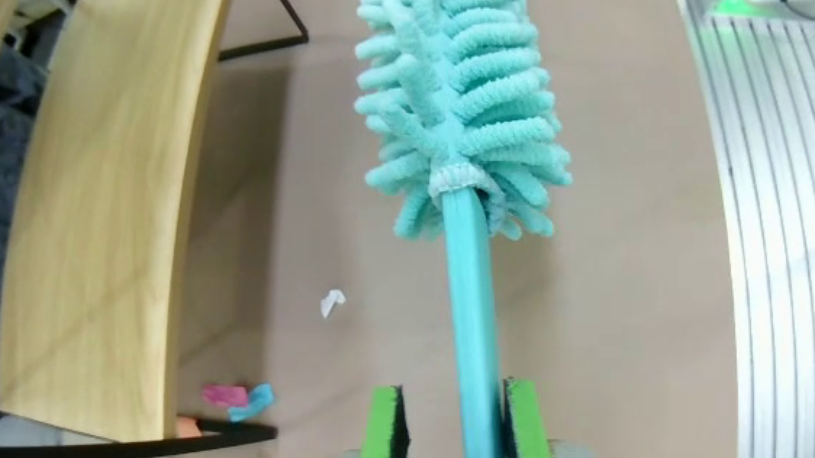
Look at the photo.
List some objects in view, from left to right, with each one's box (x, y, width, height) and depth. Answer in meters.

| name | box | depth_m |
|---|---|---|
| orange eraser | [175, 416, 28, 22] | 0.449 |
| pink eraser | [202, 384, 46, 23] | 0.456 |
| blue eraser | [228, 384, 46, 38] | 0.448 |
| white paper scrap | [320, 290, 27, 29] | 0.451 |

